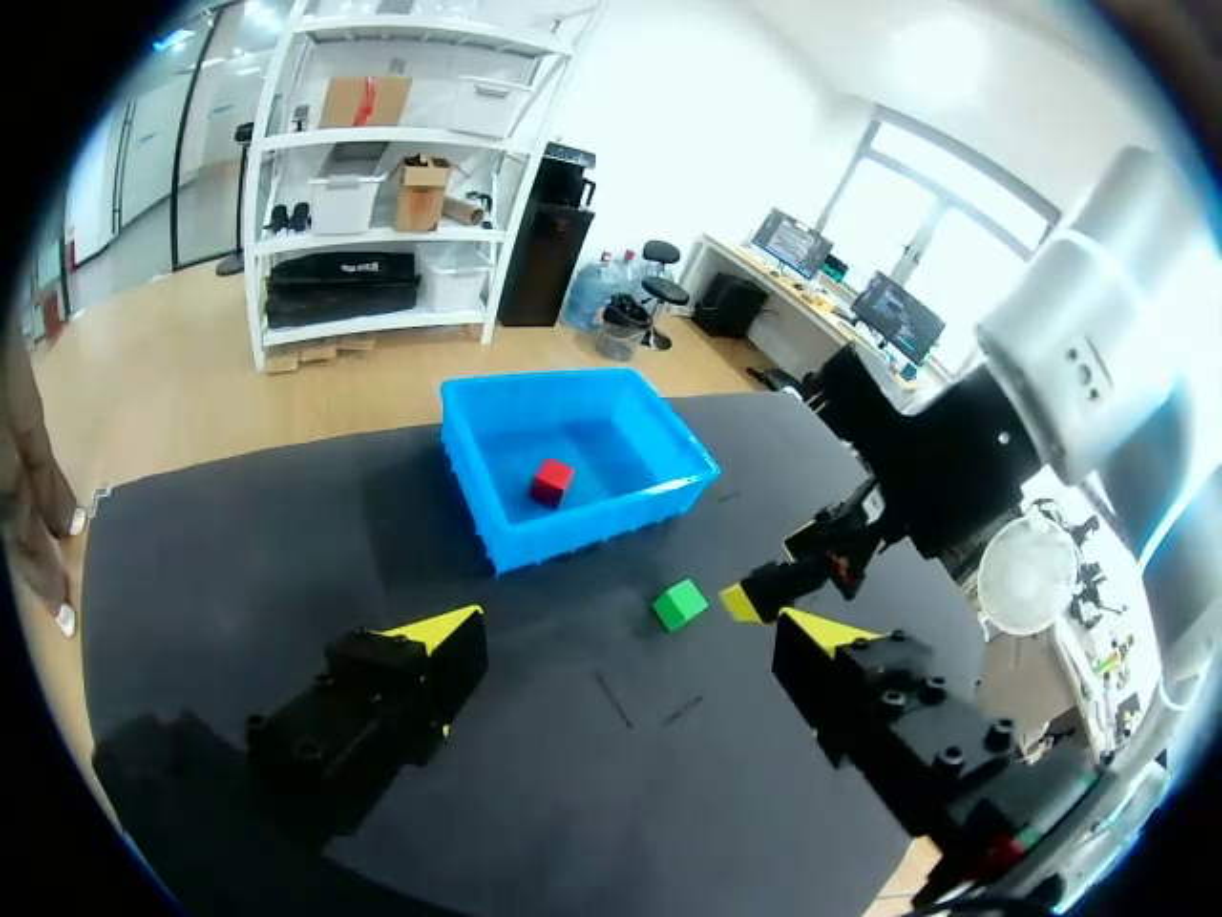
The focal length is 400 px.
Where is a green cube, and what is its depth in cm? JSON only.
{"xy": [678, 606], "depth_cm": 31.1}
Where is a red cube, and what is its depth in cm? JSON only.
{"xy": [550, 482], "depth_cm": 34.7}
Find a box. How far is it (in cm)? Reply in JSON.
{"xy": [573, 535], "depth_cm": 31.5}
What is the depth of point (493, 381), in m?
0.347
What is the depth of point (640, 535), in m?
0.386
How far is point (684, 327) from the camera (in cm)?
279.9
